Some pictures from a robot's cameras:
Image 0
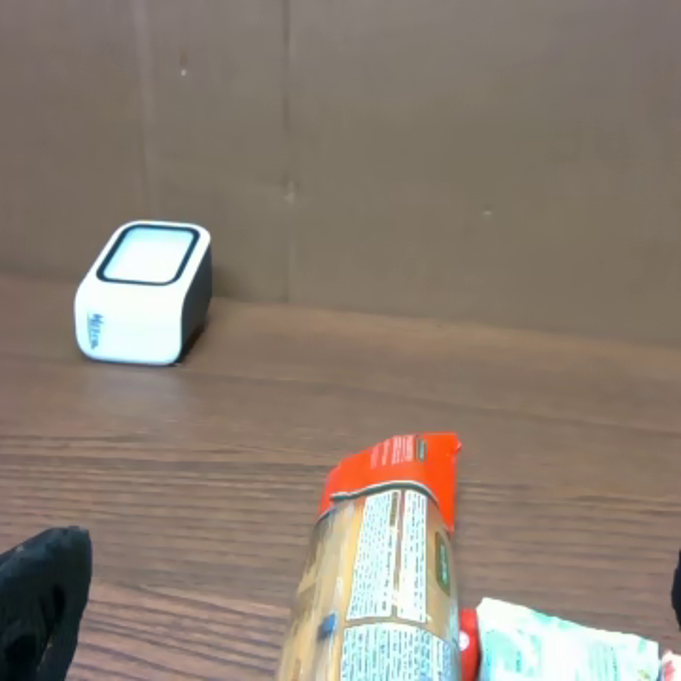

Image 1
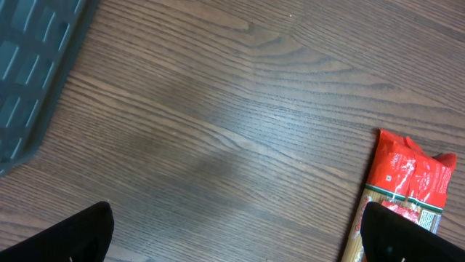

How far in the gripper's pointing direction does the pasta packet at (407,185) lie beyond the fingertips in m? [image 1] Looks like 0.128 metres.
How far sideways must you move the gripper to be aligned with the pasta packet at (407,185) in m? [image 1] Best guess: 0.186 metres right.
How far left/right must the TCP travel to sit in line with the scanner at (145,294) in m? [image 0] Just about 0.195 metres left.
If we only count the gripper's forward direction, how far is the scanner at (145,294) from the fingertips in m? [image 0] About 0.389 metres, forward only.
